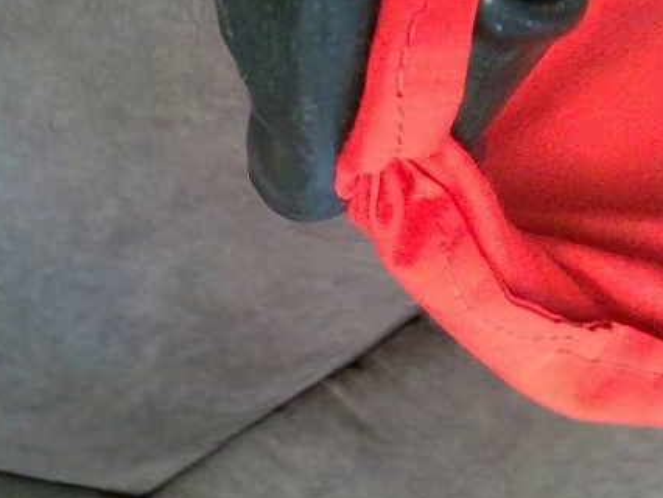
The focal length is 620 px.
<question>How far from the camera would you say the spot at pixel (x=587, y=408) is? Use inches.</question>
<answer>3.1 in</answer>
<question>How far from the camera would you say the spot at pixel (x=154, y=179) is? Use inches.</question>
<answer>13.4 in</answer>
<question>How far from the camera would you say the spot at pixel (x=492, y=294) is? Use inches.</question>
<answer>2.8 in</answer>
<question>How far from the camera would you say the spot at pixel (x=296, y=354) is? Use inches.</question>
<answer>18.2 in</answer>
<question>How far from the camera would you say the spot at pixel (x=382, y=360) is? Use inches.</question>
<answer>18.2 in</answer>
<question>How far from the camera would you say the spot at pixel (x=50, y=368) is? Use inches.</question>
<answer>17.1 in</answer>
